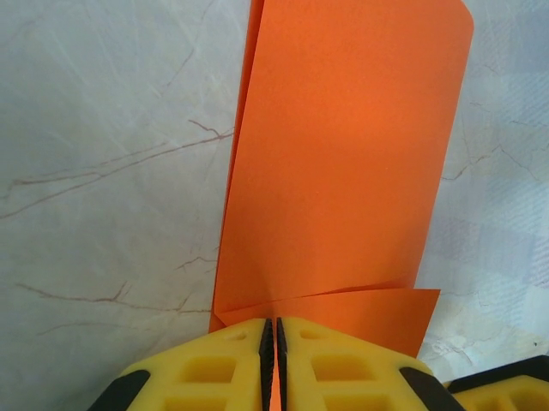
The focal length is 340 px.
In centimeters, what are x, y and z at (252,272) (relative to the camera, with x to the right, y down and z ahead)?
(-0.4, 1.7, 8.7)

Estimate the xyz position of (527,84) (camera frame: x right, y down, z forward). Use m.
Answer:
(0.144, -0.069, 0.187)

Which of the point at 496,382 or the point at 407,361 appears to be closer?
the point at 407,361

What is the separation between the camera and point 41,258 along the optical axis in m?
0.06

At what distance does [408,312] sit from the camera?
0.14 m

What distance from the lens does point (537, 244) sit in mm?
268

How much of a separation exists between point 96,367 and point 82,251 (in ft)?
0.08

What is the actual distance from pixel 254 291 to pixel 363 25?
0.260ft

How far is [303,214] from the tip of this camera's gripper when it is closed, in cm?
3.4

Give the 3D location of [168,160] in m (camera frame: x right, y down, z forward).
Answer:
(-0.020, -0.009, 0.068)

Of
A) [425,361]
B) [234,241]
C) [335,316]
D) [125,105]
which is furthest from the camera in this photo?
[425,361]

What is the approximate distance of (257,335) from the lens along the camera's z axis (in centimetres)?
7.6

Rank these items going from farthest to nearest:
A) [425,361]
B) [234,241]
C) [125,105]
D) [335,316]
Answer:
[425,361], [335,316], [234,241], [125,105]

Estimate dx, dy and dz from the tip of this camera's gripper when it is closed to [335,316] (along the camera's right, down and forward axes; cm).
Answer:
(2.1, 0.1, 1.9)

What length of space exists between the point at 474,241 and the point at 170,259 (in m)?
0.17

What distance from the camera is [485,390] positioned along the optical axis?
11.4 centimetres

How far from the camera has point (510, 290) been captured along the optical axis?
246 millimetres

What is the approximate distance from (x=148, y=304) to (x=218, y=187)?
29mm

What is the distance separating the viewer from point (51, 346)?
0.06 m

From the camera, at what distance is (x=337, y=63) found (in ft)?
0.30

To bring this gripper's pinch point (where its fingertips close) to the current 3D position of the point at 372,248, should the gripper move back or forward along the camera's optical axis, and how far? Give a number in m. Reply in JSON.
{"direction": "forward", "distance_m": 0.025}

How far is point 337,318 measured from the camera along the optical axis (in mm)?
112

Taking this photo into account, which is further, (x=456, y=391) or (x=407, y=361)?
(x=456, y=391)

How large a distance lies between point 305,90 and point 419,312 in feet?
0.37

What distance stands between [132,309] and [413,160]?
0.345ft

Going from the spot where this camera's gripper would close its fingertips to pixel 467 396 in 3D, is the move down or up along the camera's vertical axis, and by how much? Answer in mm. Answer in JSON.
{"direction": "down", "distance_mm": 31}

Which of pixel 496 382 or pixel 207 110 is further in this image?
pixel 496 382
